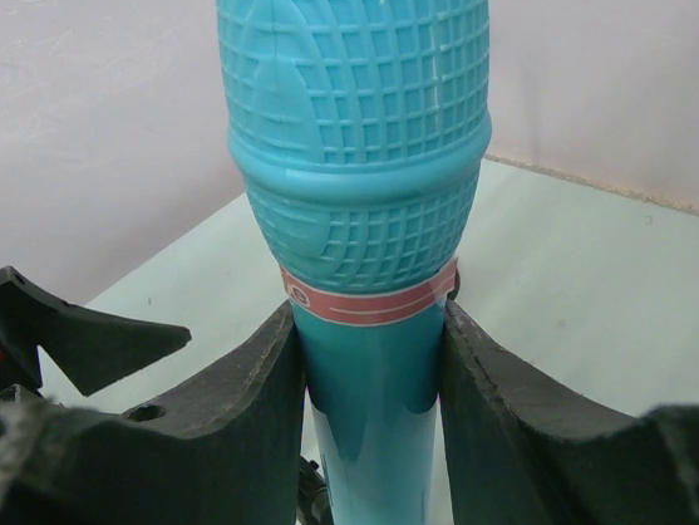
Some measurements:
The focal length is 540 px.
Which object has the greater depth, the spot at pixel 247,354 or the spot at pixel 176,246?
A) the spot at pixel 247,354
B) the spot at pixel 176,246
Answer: B)
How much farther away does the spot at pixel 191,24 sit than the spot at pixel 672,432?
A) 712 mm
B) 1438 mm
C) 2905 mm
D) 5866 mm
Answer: A)
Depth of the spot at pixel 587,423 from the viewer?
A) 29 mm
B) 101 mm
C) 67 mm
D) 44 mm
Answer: C)
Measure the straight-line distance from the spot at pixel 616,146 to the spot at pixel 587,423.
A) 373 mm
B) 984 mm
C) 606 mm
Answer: C)
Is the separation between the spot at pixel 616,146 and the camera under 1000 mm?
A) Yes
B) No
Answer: A)
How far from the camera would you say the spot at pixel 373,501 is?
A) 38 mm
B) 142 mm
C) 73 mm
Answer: B)
